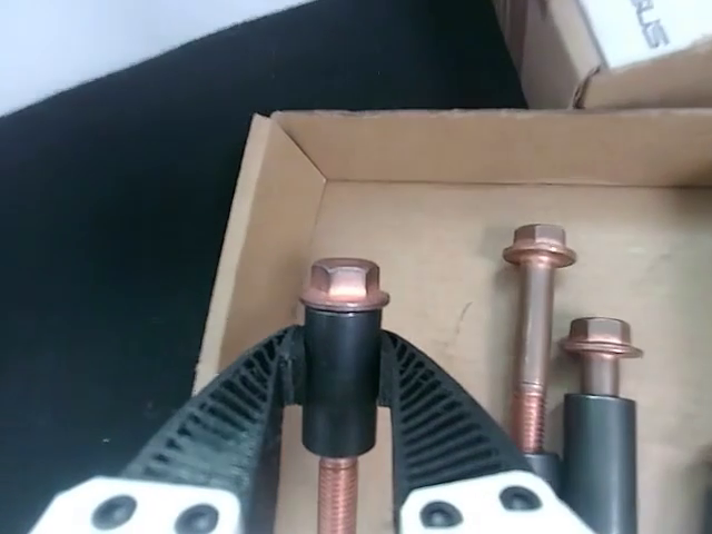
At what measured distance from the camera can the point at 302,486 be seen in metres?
0.17

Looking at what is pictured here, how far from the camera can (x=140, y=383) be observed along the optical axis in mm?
188

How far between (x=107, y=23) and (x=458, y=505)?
8.79 inches

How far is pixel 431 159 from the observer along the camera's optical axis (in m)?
0.17

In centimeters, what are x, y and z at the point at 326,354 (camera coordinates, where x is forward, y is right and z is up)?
(12.0, -0.6, -2.2)

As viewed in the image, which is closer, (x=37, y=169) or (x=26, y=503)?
(x=26, y=503)

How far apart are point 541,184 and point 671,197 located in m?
0.04

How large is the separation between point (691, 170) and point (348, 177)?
111mm

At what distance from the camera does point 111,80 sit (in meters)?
0.24

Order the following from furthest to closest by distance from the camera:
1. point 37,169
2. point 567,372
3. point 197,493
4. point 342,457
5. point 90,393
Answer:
point 37,169 > point 90,393 > point 567,372 > point 342,457 > point 197,493

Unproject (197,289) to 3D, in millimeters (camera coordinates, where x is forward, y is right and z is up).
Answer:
(197, -60, -12)

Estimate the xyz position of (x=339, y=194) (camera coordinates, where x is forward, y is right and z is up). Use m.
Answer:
(0.197, -0.004, 0.026)

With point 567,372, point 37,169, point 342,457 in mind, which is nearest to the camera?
point 342,457

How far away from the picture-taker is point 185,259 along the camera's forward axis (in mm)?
201

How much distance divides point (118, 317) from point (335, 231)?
9.2 centimetres

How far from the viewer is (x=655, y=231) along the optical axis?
15.8cm

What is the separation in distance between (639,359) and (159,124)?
20.5 centimetres

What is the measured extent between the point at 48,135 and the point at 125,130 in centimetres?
4.3

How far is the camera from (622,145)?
0.14 m

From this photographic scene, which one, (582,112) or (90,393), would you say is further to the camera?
(90,393)

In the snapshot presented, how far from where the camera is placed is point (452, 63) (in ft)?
0.64

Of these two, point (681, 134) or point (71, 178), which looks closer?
point (681, 134)

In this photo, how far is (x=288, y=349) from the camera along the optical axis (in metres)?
0.12
